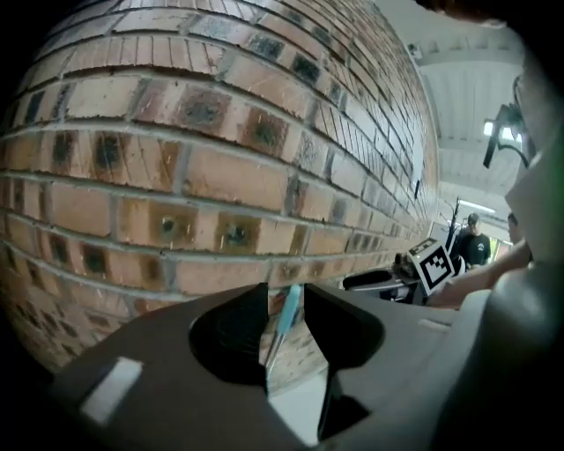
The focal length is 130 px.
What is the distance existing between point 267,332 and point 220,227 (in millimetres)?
239

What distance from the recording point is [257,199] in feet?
0.490

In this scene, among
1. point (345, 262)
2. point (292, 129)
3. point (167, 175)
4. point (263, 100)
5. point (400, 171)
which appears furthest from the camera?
point (400, 171)

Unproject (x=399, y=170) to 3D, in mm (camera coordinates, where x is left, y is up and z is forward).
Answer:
(-382, 171, 341)

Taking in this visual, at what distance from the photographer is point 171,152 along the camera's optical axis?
94 millimetres

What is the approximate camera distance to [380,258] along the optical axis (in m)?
0.427

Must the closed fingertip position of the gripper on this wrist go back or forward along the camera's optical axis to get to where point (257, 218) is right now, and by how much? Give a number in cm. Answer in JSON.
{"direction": "forward", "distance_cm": 4.6}

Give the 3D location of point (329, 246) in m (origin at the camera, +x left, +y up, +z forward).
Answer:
(-0.084, -0.045, 0.238)

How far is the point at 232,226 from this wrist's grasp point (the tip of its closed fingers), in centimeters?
8.8

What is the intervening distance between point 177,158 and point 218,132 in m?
0.048

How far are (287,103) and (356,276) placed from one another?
0.319 metres

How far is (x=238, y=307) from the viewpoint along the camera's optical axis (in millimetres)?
64

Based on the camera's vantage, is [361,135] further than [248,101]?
Yes

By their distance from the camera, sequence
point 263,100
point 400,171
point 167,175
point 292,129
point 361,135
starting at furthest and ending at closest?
1. point 400,171
2. point 361,135
3. point 292,129
4. point 263,100
5. point 167,175

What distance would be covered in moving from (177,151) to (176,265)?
120mm

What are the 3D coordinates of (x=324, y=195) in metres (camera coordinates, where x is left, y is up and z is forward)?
(-0.063, 0.041, 0.198)

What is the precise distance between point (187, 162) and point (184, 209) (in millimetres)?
46

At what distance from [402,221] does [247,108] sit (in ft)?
2.234

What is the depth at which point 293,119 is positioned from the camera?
14.2 centimetres

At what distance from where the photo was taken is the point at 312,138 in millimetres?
162

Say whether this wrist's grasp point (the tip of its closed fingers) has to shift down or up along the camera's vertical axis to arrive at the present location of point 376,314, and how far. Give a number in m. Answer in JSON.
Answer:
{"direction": "up", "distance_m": 0.017}

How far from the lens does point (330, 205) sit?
21.0cm

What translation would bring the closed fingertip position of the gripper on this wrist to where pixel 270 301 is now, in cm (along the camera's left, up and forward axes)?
(3.1, -8.1, 9.3)

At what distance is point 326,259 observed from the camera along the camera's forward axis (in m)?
0.245

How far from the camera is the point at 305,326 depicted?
29.0cm

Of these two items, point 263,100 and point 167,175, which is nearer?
point 167,175
